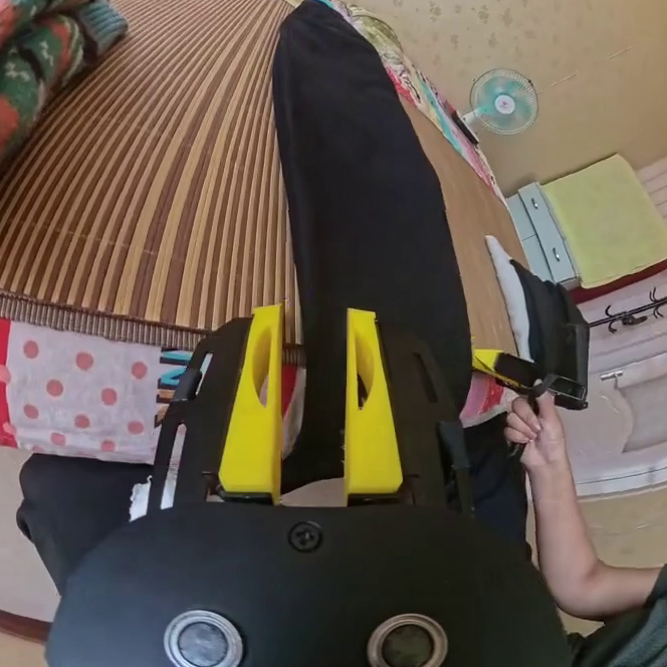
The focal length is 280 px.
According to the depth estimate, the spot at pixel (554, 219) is 181.1 centimetres from the camera.
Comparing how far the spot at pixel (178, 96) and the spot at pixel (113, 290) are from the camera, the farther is the spot at pixel (178, 96).
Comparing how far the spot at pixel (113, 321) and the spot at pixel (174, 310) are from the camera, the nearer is the spot at pixel (113, 321).
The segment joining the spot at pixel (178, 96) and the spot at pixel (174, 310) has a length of 21.2 centimetres.
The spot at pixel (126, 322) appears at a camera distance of 13.1 centimetres.
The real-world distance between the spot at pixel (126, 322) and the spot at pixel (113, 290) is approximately 2.1 centimetres.
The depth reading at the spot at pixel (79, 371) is 11.5 centimetres.
